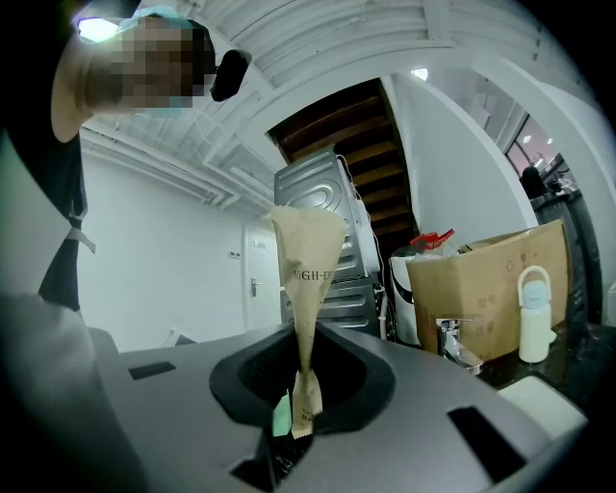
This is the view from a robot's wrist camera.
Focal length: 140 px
Question: How far is the brown paper packet at 305,254 from me, looking through this camera (mm)? Leave out the unit.
Answer: 81

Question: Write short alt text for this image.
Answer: Fisheye view from a gripper holding a paper packet in a white-walled room, with a person in a face mask leaning in at the upper left.

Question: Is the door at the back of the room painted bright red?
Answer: No, the door is white.

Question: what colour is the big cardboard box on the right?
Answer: Brown

